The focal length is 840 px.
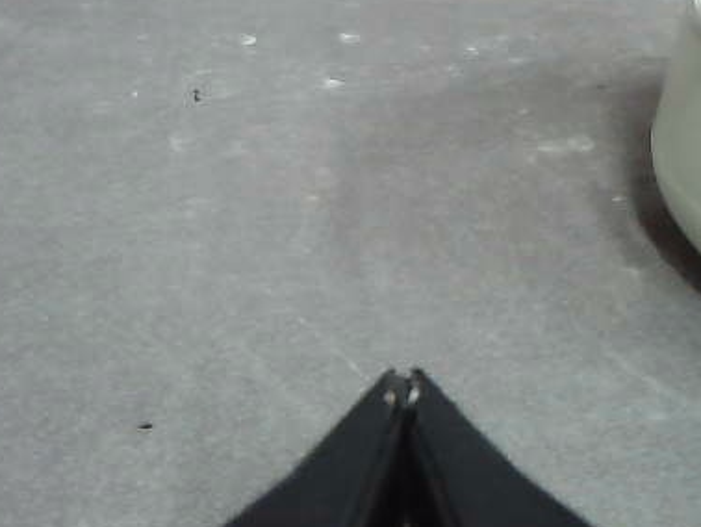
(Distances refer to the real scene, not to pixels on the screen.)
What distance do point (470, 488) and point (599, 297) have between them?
0.252 m

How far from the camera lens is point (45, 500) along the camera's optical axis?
0.257 m

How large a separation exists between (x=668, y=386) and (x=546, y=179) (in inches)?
5.53

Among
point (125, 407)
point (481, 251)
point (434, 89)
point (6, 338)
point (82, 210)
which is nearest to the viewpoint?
point (125, 407)

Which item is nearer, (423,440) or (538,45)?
(423,440)

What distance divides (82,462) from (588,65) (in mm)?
379

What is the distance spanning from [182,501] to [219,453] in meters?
0.020

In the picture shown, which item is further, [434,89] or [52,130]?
[434,89]

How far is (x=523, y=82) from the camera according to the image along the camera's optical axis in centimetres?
49.1

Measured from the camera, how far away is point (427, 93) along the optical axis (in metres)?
0.479

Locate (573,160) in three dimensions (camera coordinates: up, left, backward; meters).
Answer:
(0.052, -0.112, -0.416)

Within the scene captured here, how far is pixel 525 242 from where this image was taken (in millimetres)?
360

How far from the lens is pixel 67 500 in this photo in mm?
257

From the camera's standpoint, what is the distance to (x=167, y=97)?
18.58 inches

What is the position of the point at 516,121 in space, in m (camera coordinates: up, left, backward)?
(0.077, -0.090, -0.451)

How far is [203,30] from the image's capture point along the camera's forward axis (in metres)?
0.553

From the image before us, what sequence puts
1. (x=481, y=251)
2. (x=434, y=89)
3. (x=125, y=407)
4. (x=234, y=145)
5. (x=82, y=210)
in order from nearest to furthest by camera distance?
(x=125, y=407) → (x=481, y=251) → (x=82, y=210) → (x=234, y=145) → (x=434, y=89)

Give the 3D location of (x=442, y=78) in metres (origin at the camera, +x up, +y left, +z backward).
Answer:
(0.110, -0.055, -0.496)

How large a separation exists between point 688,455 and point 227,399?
0.151 metres

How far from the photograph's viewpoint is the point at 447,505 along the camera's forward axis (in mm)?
89

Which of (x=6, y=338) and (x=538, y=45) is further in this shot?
(x=538, y=45)

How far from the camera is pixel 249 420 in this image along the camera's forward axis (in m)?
0.280

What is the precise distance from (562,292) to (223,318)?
5.24 inches
